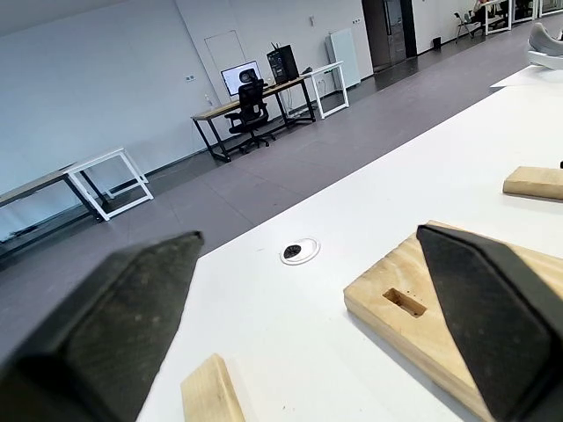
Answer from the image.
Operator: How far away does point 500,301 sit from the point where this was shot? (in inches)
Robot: 2.3 inches
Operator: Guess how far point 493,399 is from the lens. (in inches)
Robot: 2.4 inches
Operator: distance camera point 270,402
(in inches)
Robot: 8.7 inches
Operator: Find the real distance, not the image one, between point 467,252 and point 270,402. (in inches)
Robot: 8.5 inches
